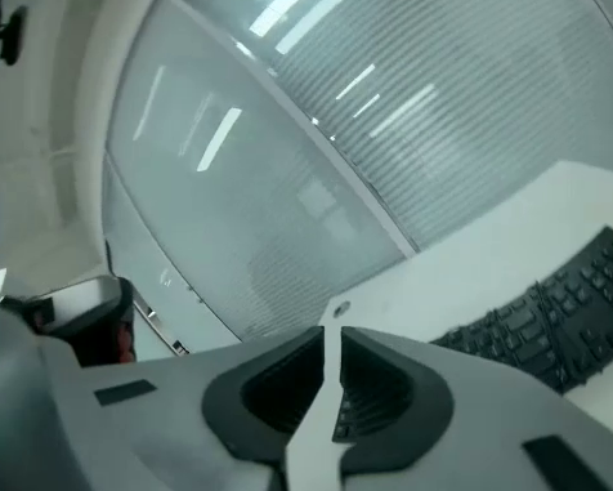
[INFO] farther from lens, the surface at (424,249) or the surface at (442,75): the surface at (424,249)
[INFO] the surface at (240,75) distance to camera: 45.1 centimetres
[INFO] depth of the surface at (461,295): 25.5 centimetres
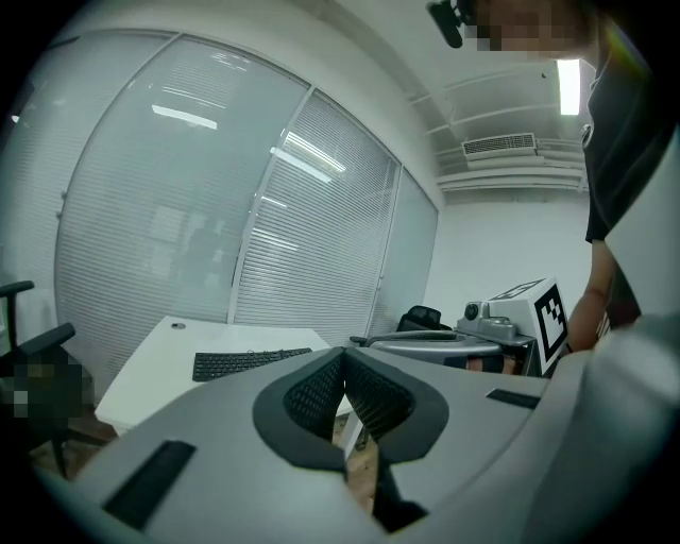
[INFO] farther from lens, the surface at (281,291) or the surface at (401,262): the surface at (401,262)
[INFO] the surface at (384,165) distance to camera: 119.3 centimetres
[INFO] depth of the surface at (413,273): 165.9 centimetres
